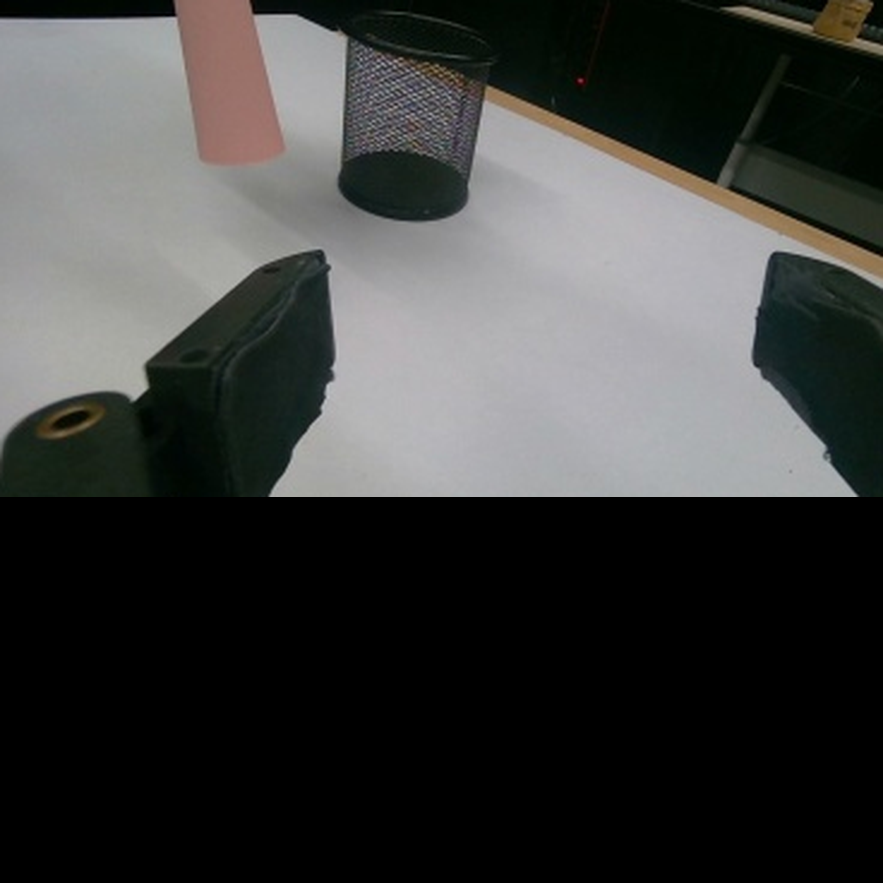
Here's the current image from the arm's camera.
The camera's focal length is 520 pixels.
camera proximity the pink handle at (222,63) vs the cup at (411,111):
The pink handle
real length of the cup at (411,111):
12.4 cm
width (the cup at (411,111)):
7.5 cm
